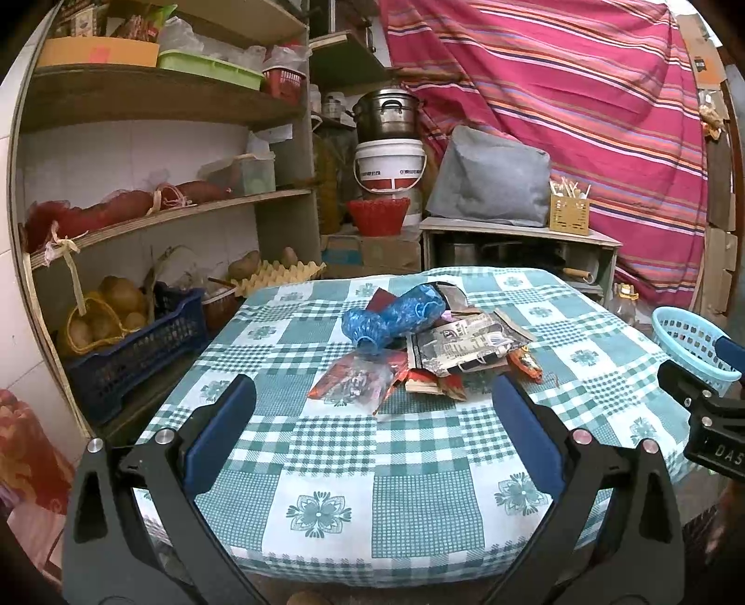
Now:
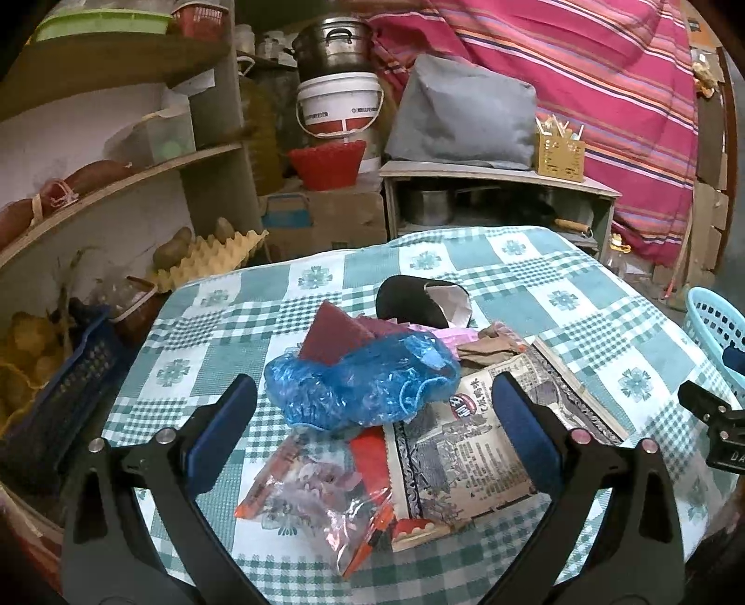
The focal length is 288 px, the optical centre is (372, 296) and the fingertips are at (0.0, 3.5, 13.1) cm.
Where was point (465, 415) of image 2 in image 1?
[450, 337]
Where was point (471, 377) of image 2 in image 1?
[456, 322]
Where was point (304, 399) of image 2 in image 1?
[367, 322]
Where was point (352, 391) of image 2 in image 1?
[393, 318]
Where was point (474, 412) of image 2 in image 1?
[455, 336]
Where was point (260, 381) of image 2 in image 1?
[330, 337]
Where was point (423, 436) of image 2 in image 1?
[426, 343]
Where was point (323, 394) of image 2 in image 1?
[378, 319]
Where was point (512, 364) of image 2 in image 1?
[479, 317]
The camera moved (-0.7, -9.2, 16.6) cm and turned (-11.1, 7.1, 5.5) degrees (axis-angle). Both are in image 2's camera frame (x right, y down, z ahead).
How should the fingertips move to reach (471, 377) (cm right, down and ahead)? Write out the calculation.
Match in image 1: (456, 322)
Lens distortion: small
With the camera's turn undone = (456, 322) rotated by (11.1, -7.1, -5.5) degrees = (418, 260)
Shift in y = 260 − 377 = -117 px
Pixels from centre = 260 − 296 = -36 px
Depth = (focal length × move down − pixels from centre × move ahead) ÷ shift = (288 × (-9.2) − (-36) × 16.6) ÷ (-117) = (-2649.6 − (-597.6)) ÷ (-117) = -2052 ÷ (-117) = 17.5 cm
Right of the camera ≈ 6.5 cm
Down from the camera ≈ 5.3 cm
From the fingertips = (right, down, depth) − fingertips = (6.5, 5.3, 17.5) − (0.0, 3.5, 13.1) = (6.5, 1.8, 4.4) cm
If I closed now, would that point be between the fingertips? no
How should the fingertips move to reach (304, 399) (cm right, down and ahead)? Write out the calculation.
Match in image 1: (367, 322)
Lens distortion: small
With the camera's turn undone = (367, 322) rotated by (11.1, -7.1, -5.5) degrees = (331, 268)
Shift in y = 268 − 399 = -131 px
Pixels from centre = 268 − 296 = -28 px
Depth = (focal length × move down − pixels from centre × move ahead) ÷ shift = (288 × (-9.2) − (-28) × 16.6) ÷ (-131) = (-2649.6 − (-464.8)) ÷ (-131) = -2184.8 ÷ (-131) = 16.7 cm
Right of the camera ≈ -4.2 cm
Down from the camera ≈ 6.4 cm
From the fingertips = (right, down, depth) − fingertips = (-4.2, 6.4, 16.7) − (0.0, 3.5, 13.1) = (-4.2, 2.9, 3.6) cm
If I closed now, would that point be between the fingertips? no
